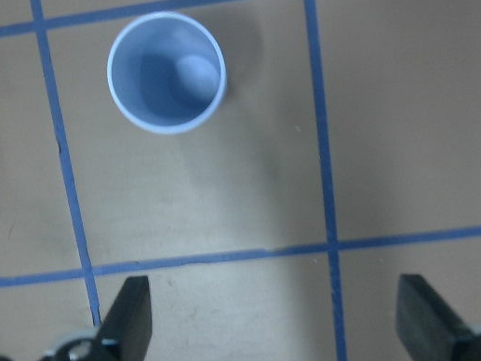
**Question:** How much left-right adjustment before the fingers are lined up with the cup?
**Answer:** With respect to the gripper tips, the lateral displacement of the cup is 8.6 centimeters left.

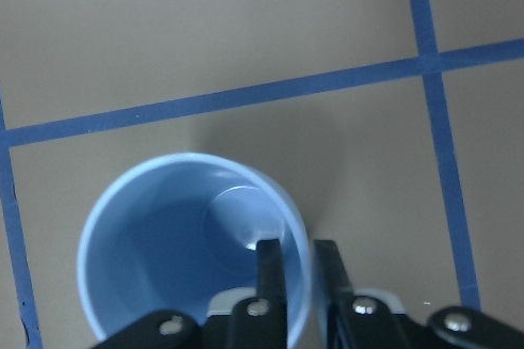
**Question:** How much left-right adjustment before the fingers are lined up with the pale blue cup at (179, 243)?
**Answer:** With respect to the gripper tips, the lateral displacement of the pale blue cup at (179, 243) is 5.3 centimeters left.

